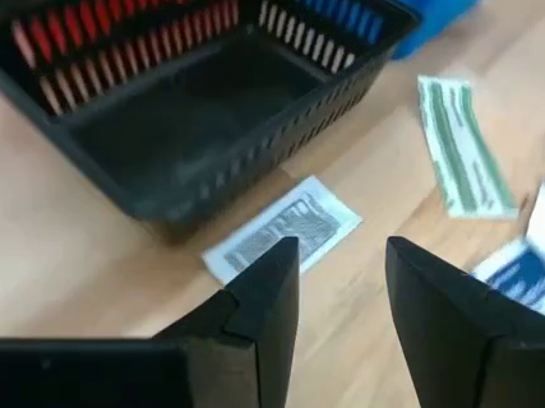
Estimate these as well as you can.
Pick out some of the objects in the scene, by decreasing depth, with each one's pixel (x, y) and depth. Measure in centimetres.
1. green striped packet: [472, 185], 20.2 cm
2. white printed packet: [310, 212], 18.0 cm

